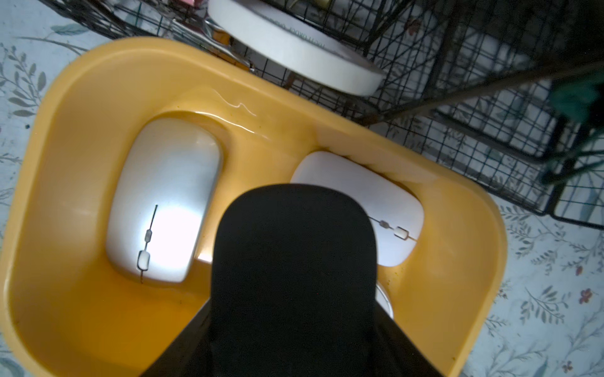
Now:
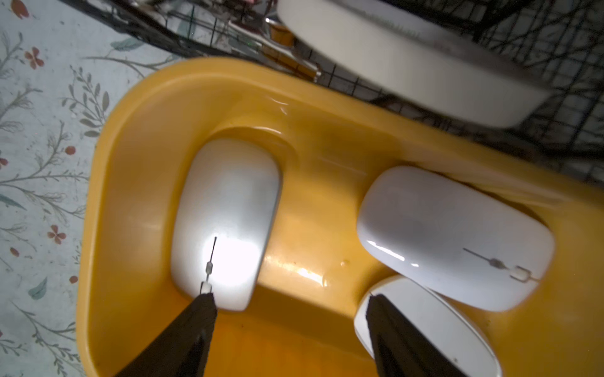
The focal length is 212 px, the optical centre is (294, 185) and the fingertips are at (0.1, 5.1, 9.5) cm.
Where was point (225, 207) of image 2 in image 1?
[167, 179]
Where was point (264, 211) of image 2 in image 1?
[205, 184]
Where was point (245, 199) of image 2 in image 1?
[187, 172]
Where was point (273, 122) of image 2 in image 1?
[216, 108]
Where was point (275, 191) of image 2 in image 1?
[215, 168]
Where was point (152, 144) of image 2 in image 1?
[94, 114]
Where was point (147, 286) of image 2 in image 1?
[78, 261]
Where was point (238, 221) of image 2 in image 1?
[179, 192]
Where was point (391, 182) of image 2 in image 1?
[311, 165]
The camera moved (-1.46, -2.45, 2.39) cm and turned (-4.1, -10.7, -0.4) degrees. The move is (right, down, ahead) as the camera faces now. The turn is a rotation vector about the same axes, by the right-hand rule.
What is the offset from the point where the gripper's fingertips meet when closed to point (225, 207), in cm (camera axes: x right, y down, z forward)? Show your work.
Same point in image 1: (167, 179)
Lens distortion: small
Corrected for the turn = (167, 179) rotated by (4.1, 10.7, 0.4) degrees = (216, 164)
Shift in y = 164 - 207 = -43 px
Pixels from centre = 164 - 185 = -21 px
Depth = (focal length * move down - pixels from centre * move ahead) / shift = (212 * (-2.45) - (-21) * 2.39) / (-43) = (-519.4 - (-50.19)) / (-43) = -469.21 / (-43) = 10.9 cm
Right of the camera = (x - centre x) * depth / focal length = (225 - 294) * 10.9 / 212 = -3.5 cm
Down from the camera = (y - centre y) * depth / focal length = (207 - 185) * 10.9 / 212 = 1.1 cm
From the fingertips = (right, down, depth) - fingertips = (-3.5, 1.1, 10.9) - (0.1, 5.1, 9.5) = (-3.6, -4.0, 1.4) cm
Is that point where the fingertips would close? no
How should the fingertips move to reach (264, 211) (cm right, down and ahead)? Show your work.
Same point in image 1: (205, 184)
Lens distortion: small
Corrected for the turn = (205, 184) rotated by (4.1, 10.7, 0.4) degrees = (249, 169)
Shift in y = 169 - 211 = -42 px
Pixels from centre = 169 - 185 = -16 px
Depth = (focal length * move down - pixels from centre * move ahead) / shift = (212 * (-2.45) - (-16) * 2.39) / (-42) = (-519.4 - (-38.24)) / (-42) = -481.16 / (-42) = 11.5 cm
Right of the camera = (x - centre x) * depth / focal length = (264 - 294) * 11.5 / 212 = -1.6 cm
Down from the camera = (y - centre y) * depth / focal length = (211 - 185) * 11.5 / 212 = 1.4 cm
From the fingertips = (right, down, depth) - fingertips = (-1.6, 1.4, 11.5) - (0.1, 5.1, 9.5) = (-1.7, -3.7, 2.0) cm
Is that point where the fingertips would close? no
